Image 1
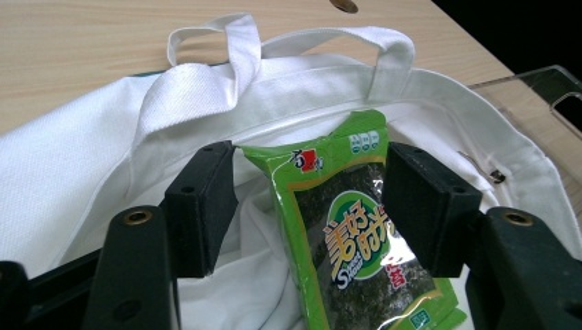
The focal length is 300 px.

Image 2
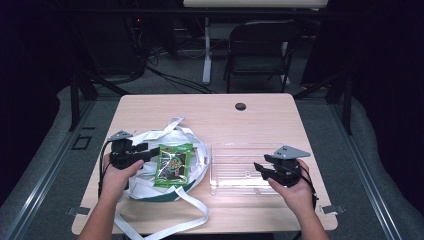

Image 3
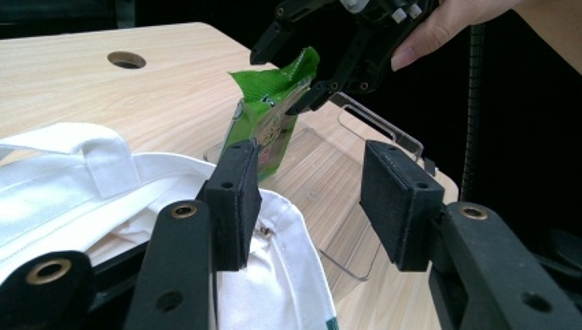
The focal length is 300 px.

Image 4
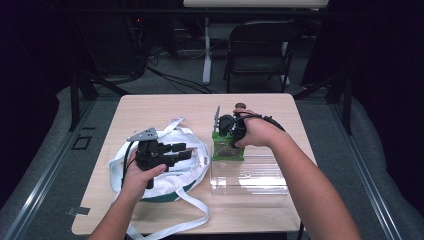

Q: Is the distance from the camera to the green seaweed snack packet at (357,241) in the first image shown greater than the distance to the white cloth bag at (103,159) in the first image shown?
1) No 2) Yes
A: 2) Yes
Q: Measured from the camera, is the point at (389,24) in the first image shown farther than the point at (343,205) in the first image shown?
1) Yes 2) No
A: 1) Yes
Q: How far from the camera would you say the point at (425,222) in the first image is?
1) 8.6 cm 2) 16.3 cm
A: 1) 8.6 cm
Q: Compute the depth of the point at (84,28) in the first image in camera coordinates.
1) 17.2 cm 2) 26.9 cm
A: 2) 26.9 cm
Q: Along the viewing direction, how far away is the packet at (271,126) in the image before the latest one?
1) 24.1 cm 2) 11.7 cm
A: 1) 24.1 cm
